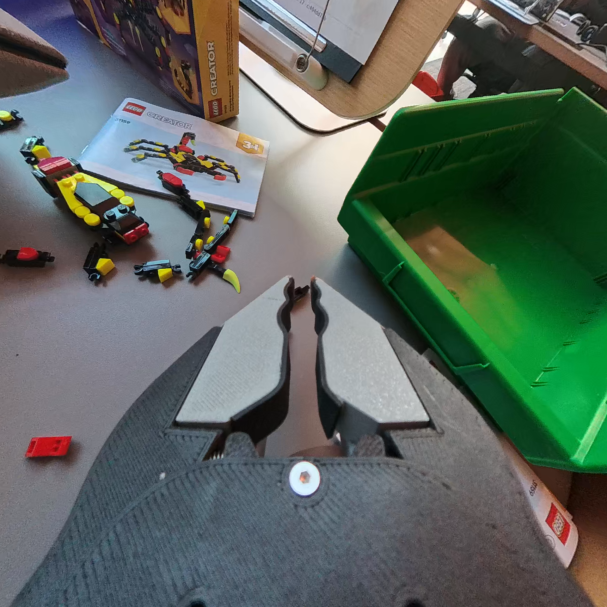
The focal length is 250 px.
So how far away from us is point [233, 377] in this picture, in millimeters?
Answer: Around 75 mm
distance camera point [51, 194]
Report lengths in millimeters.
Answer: Around 173 mm
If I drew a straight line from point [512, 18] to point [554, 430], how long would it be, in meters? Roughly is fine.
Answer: Around 1.53 m
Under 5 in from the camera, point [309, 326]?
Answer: Nope
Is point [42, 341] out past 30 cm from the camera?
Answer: Nope
